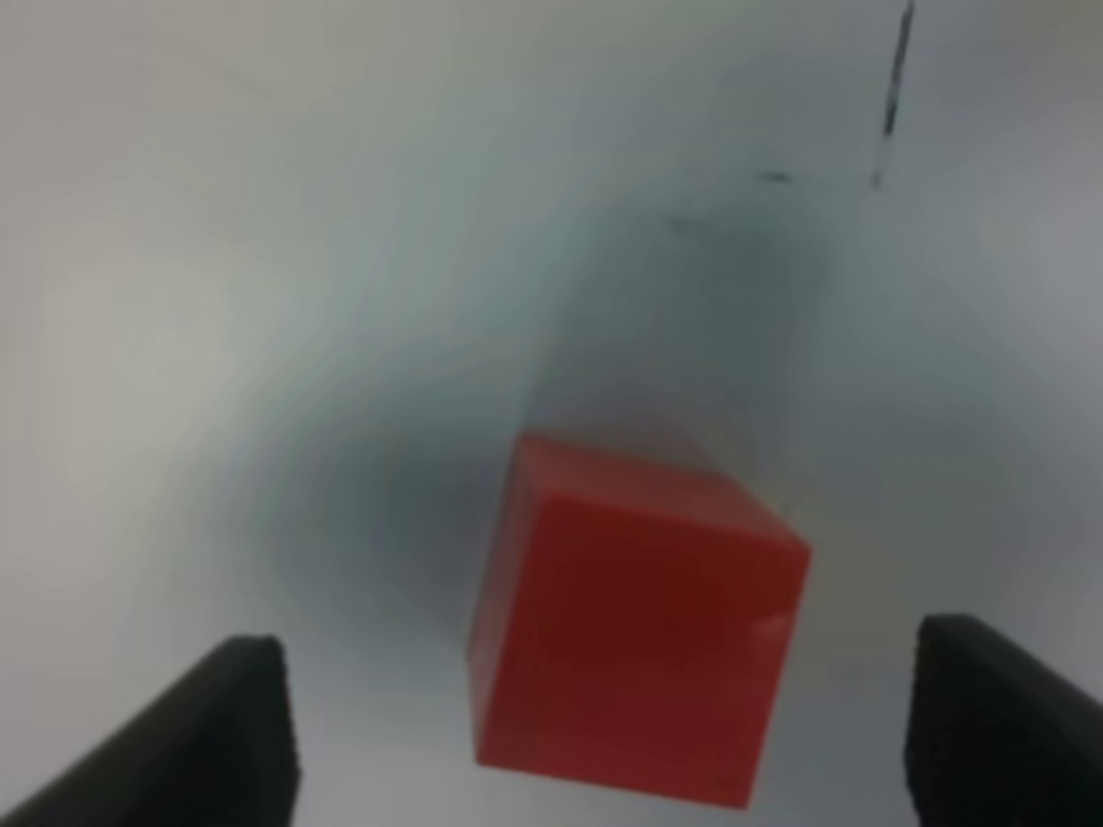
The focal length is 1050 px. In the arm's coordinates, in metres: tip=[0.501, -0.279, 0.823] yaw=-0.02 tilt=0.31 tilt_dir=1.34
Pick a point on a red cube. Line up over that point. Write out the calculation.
Red cube: at (638, 646)
Going straight down, the gripper lands at: (557, 621)
Error right in the picture ≈ 0.011 m
Error up in the picture ≈ -0.004 m
Picture right, in the arm's axes = (cos(yaw), sin(yaw)) = (cos(-0.02), sin(-0.02)) = (1.000, -0.020)
Picture up, in the arm's axes = (-sin(yaw), cos(yaw)) = (0.020, 1.000)
Move = error right × picture right + error up × picture up = 0.011 × (1.000, -0.020) + (-0.004) × (0.020, 1.000) = (0.011, -0.004) m
Target = tip + move = (0.501, -0.279) + (0.011, -0.004) = (0.512, -0.283) m
Distance to move = √(0.011² + (-0.004)²) = 0.012 m
Lined up before moving (within 0.02 m)? 0.012 < 0.02, so yes
